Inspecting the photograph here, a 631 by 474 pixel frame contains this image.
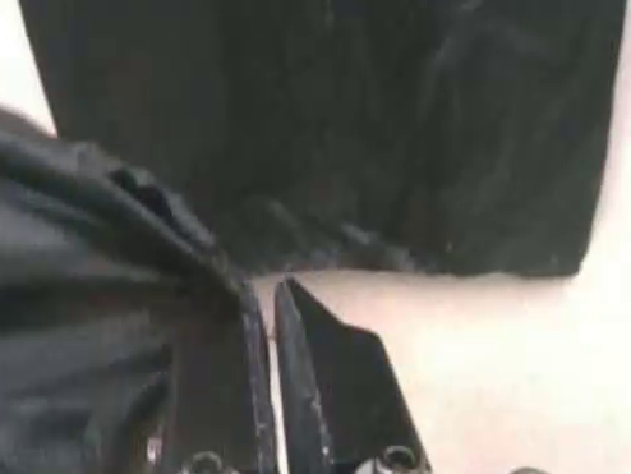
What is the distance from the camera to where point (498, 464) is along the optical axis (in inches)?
17.42

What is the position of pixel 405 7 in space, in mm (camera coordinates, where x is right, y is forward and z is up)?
(42, 323, 83)

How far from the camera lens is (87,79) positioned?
35.2cm

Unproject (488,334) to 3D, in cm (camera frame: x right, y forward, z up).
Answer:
(10.5, 40.4, -4.6)

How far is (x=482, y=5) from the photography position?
0.320 meters

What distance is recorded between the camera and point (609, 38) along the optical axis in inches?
12.75

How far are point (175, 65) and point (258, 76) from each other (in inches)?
1.83

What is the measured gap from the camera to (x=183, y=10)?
33.0 centimetres

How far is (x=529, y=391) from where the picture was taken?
413 mm

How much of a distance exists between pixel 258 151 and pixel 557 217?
0.166 meters

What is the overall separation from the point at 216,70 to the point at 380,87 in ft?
0.289

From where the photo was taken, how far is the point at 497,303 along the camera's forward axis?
394 mm

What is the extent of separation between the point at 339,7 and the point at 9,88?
8.28 inches

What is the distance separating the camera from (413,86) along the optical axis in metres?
0.341

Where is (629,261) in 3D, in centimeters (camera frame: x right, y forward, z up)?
(16.4, 36.3, -1.1)

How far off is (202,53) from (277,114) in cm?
4.9

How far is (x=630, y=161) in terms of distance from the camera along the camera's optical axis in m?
0.338

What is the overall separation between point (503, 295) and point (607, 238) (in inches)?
2.32
